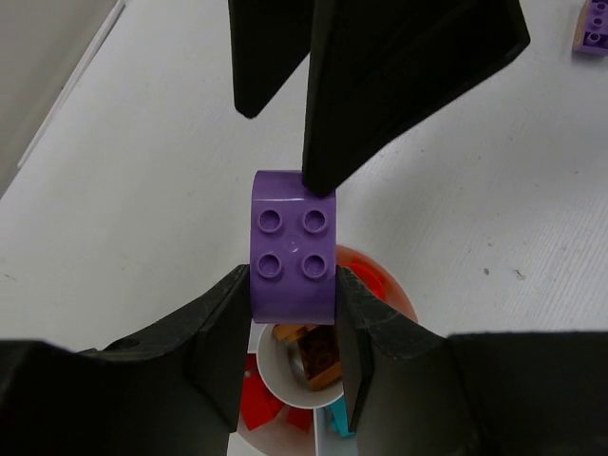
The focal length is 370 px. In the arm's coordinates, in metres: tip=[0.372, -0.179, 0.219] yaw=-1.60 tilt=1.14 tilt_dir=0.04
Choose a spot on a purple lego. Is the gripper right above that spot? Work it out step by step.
Purple lego: at (292, 255)
Where the gripper would land: (292, 273)
Error right in the picture ≈ 0.003 m
Error up in the picture ≈ 0.005 m
Picture right, in the arm's axes = (cos(yaw), sin(yaw)) = (cos(-1.60), sin(-1.60)) = (-0.029, -1.000)
Picture up, in the arm's axes = (-sin(yaw), cos(yaw)) = (1.000, -0.029)
Move = error right × picture right + error up × picture up = 0.003 × (-0.029, -1.000) + 0.005 × (1.000, -0.029) = (0.005, -0.003) m
New position = tip + move = (0.372, -0.179) + (0.005, -0.003) = (0.377, -0.182) m
Length of the move = √(0.005² + (-0.003)²) = 0.006 m
Lined up (within 0.02 m)? 0.006 < 0.02, so yes
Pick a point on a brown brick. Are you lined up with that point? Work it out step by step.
Brown brick: at (320, 356)
Where the gripper would land: (292, 273)
Error right in the picture ≈ -0.006 m (measured in the arm's xy plane; from this camera angle, the point appears right of the landing spot)
Error up in the picture ≈ -0.041 m
Picture right, in the arm's axes = (cos(yaw), sin(yaw)) = (cos(-1.60), sin(-1.60)) = (-0.029, -1.000)
Picture up, in the arm's axes = (-sin(yaw), cos(yaw)) = (1.000, -0.029)
Move = error right × picture right + error up × picture up = -0.006 × (-0.029, -1.000) + (-0.041) × (1.000, -0.029) = (-0.041, 0.007) m
New position = tip + move = (0.372, -0.179) + (-0.041, 0.007) = (0.331, -0.172) m
Length of the move = √((-0.041)² + 0.007²) = 0.042 m
Lined up (within 0.02 m)? 0.042 ≥ 0.02, so no
